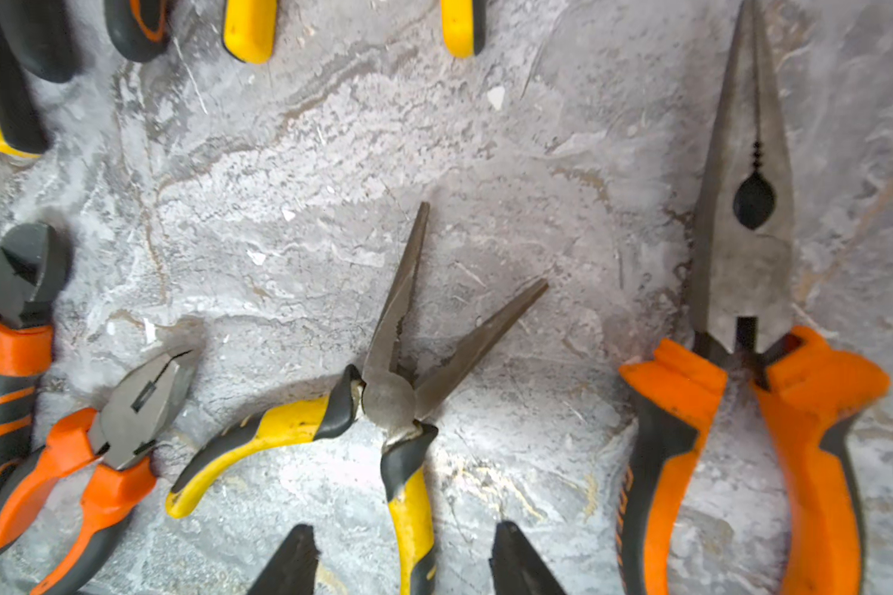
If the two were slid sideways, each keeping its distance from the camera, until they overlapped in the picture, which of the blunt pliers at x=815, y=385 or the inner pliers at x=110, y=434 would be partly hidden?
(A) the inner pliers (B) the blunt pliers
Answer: (A) the inner pliers
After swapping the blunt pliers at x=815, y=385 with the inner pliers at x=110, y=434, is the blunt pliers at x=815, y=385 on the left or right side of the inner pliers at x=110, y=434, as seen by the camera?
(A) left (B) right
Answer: (A) left
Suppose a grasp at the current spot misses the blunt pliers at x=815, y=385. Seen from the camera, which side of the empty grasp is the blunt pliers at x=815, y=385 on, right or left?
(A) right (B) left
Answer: (A) right
